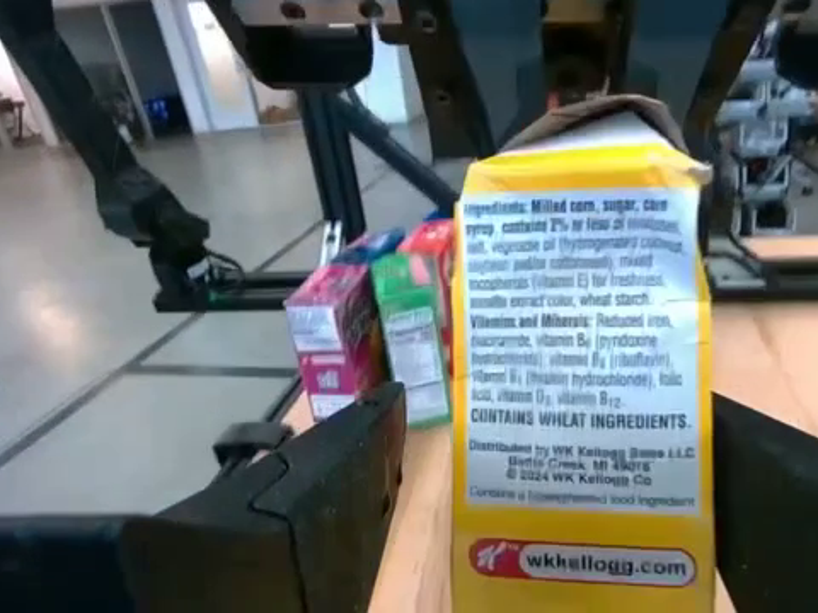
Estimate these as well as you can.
Prompt: lateral offset of the small green box near (403, 273) from the gripper fingers?
Response: 6.9 centimeters to the left

Prompt: Could you tell me how far to the left or right the small yellow box near (585, 535) is from the fingers?
Response: 0.6 centimeters to the right

Prompt: Tell me whether the small yellow box near (585, 535) is above or below the gripper axis in the wrist view, and how far.
Response: 0.6 centimeters down

Prompt: Question for the scene: gripper goes 70 centimeters ahead in its facing direction — is the small green box near (403, 273) still beyond it?
Response: No

Prompt: depth from camera for the small yellow box near (585, 535)
Response: 8.4 centimeters

